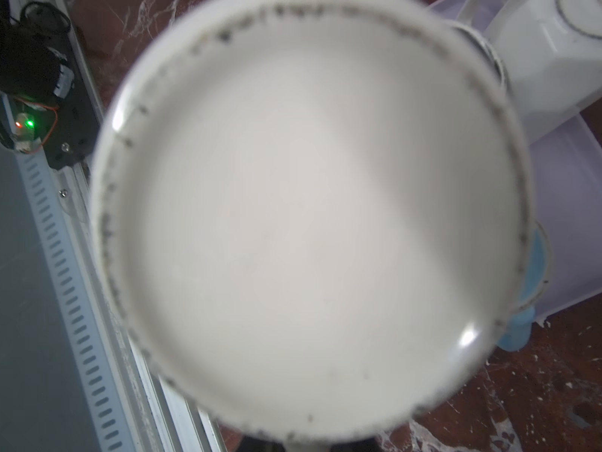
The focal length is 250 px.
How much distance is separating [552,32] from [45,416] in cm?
52.8

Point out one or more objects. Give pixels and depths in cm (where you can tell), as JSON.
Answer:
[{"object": "cream mug", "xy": [312, 219]}, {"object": "light blue mug", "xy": [535, 269], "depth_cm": 12.3}]

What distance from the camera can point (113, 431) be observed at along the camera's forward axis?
26.9 cm

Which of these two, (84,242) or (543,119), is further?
(84,242)

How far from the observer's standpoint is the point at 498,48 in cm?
15.0

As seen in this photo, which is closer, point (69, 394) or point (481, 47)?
point (481, 47)

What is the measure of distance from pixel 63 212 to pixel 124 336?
15.9cm

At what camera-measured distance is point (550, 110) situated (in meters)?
0.15

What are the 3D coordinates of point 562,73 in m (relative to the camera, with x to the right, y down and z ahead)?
(0.138, -0.075, 0.133)

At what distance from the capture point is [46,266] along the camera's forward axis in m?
0.30

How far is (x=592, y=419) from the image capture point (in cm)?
20.1

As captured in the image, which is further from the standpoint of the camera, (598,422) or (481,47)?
(598,422)

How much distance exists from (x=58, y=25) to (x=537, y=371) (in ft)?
2.04

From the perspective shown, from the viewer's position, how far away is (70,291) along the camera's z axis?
0.29 meters

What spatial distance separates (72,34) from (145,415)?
17.21 inches

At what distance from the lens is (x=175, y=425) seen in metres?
0.26

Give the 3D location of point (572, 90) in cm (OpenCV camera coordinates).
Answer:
(14.9, -7.0, 13.8)

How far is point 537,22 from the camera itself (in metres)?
0.13
